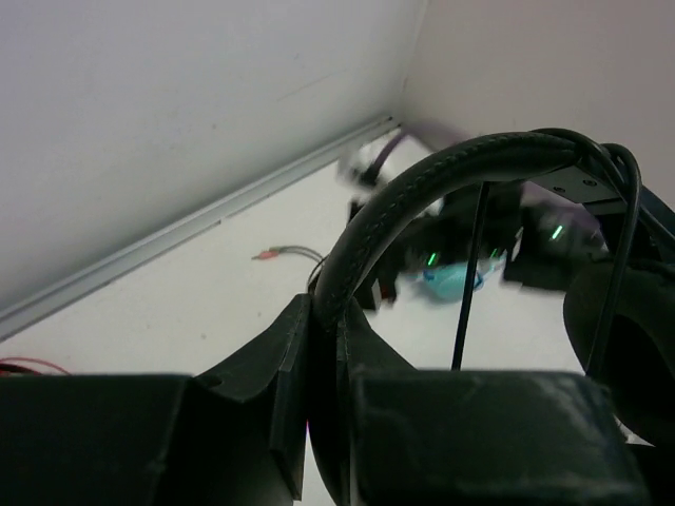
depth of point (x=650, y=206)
15.8 cm or so.
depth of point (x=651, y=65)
63.7 cm or so.
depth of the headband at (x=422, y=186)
12.1 cm or so.
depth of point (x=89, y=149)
54.3 cm or so.
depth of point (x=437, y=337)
69.2 cm or so.
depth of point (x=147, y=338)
60.3 cm or so.
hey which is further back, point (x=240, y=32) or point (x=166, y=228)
Point (x=166, y=228) is more distant.
